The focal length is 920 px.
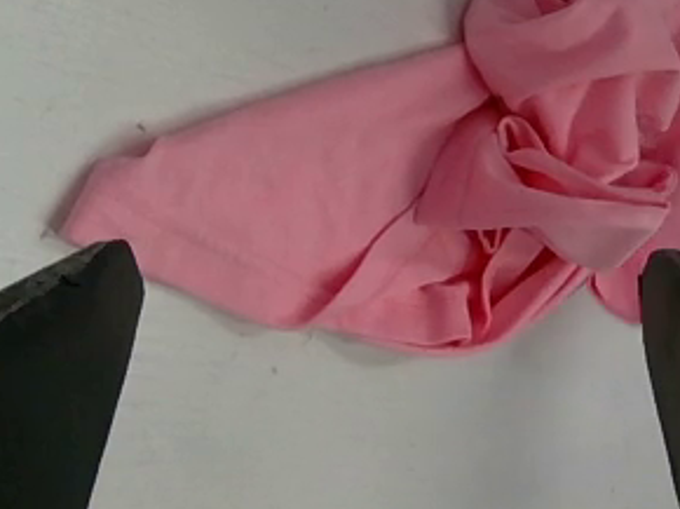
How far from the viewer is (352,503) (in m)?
0.44

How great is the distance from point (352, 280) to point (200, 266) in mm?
76

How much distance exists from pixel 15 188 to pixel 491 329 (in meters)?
0.25

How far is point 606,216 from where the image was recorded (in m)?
0.38

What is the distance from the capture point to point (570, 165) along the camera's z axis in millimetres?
395

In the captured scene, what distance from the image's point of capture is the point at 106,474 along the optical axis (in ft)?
1.05

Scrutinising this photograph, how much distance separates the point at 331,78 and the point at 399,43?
4.2 centimetres

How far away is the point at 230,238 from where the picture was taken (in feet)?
1.08

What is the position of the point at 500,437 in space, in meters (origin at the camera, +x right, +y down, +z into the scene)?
(0.094, 0.105, 0.538)

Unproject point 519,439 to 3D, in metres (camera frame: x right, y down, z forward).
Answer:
(0.109, 0.111, 0.559)

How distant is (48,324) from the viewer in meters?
0.12

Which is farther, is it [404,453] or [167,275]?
[404,453]

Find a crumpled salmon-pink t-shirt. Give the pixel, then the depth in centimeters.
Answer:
[554, 155], 39.2 centimeters

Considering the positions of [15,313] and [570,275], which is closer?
[15,313]

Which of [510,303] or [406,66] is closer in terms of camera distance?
[406,66]

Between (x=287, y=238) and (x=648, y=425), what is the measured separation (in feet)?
1.63

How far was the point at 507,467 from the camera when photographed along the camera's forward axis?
0.56 meters

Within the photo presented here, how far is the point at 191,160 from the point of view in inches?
11.92
